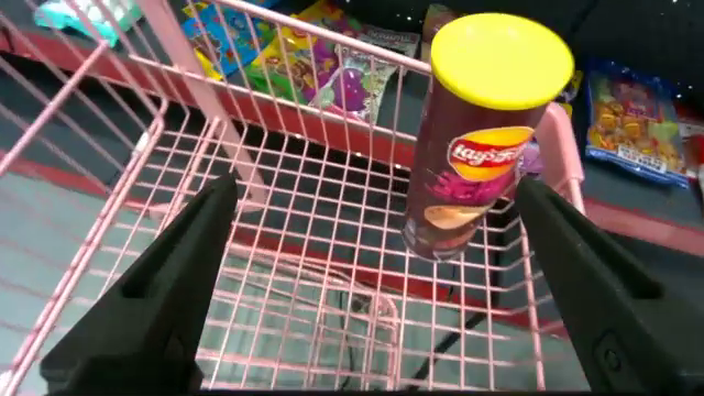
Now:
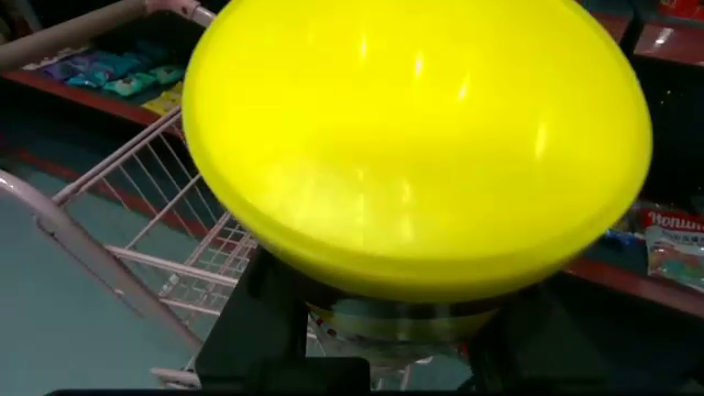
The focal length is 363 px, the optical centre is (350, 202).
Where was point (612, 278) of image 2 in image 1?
[662, 233]
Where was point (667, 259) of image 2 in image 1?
out of view
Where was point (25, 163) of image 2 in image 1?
out of view
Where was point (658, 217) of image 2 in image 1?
out of view
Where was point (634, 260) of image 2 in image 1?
[685, 206]
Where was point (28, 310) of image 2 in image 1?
out of view
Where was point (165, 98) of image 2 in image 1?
out of view
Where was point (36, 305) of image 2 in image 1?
out of view
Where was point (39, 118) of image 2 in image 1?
out of view
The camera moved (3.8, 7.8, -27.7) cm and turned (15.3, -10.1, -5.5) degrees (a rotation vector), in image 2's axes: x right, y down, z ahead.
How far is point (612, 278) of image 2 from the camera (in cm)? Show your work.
Same point in image 1: (662, 233)
Lens distortion: small
Corrected for the turn = (662, 233) rotated by (-15.3, 10.1, 5.5) degrees = (819, 397)
Shift in x = 819 - 612 = 207 px
Pixels from centre = 819 - 350 = 469 px
Depth = (focal length * move right - pixels from centre * move ahead) / shift = (363 * 3.8 - 469 * (-27.7)) / 207 = (1379.4 - (-12991.3)) / 207 = 14370.7 / 207 = 69.4 cm
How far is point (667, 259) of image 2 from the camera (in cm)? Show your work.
Same point in image 1: out of view, so can't triangulate
Estimated depth: about 68.2 cm
